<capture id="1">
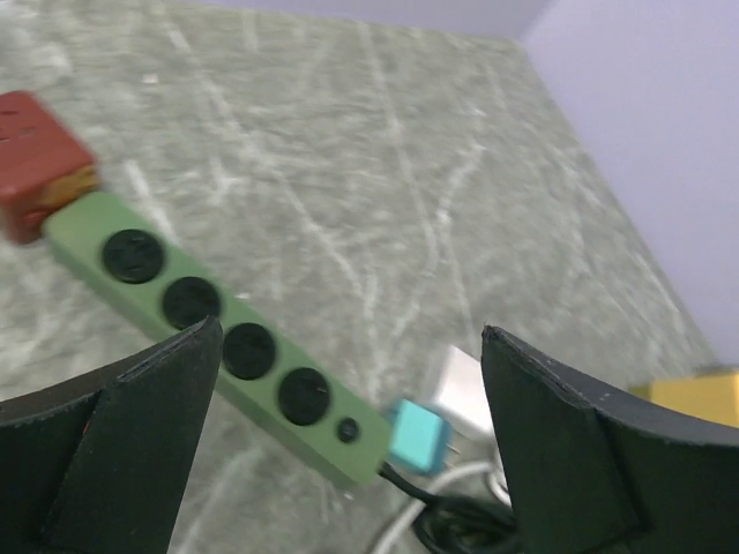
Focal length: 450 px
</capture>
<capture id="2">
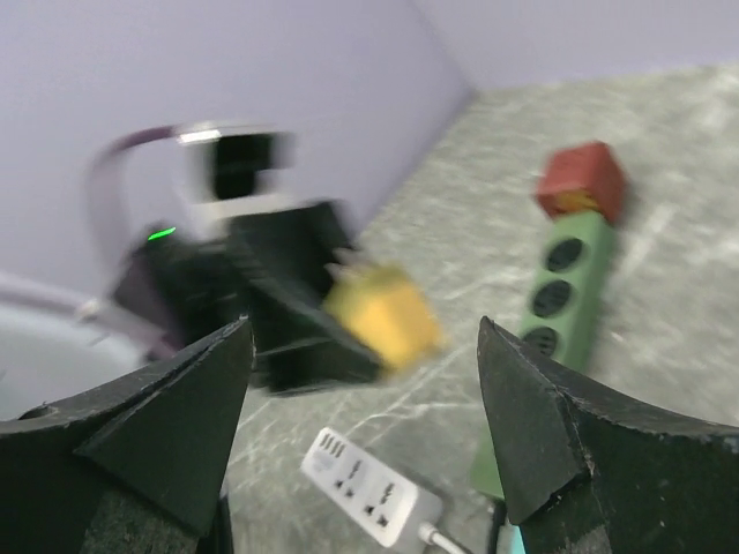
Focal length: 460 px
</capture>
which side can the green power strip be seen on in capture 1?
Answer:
left
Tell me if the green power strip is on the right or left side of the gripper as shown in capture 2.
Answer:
right
